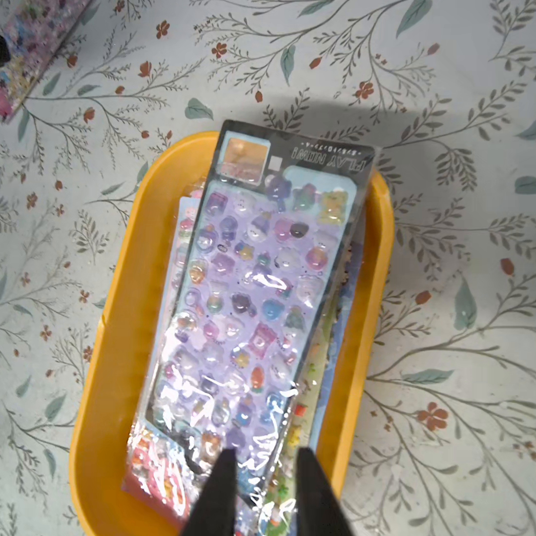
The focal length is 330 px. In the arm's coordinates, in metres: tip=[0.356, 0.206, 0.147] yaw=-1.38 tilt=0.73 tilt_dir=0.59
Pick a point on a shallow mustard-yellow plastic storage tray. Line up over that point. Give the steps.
Shallow mustard-yellow plastic storage tray: at (130, 532)
Where the gripper would land: (272, 467)
Error right in the image: about -0.125 m
Error up in the image: about -0.074 m
Image right, in the arm's axes = (cos(yaw), sin(yaw)) = (cos(-1.38), sin(-1.38)) = (0.190, -0.982)
Image up, in the arm's axes = (-sin(yaw), cos(yaw)) = (0.982, 0.190)
Move = error right * image right + error up * image up = -0.125 * (0.190, -0.982) + (-0.074) * (0.982, 0.190) = (-0.096, 0.109) m
Target = tip + move = (0.356, 0.206) + (-0.096, 0.109) = (0.260, 0.315) m
Length of the move = sqrt((-0.096)^2 + 0.109^2) = 0.145 m
Already lined up (within 0.02 m)? 0.145 >= 0.02, so no
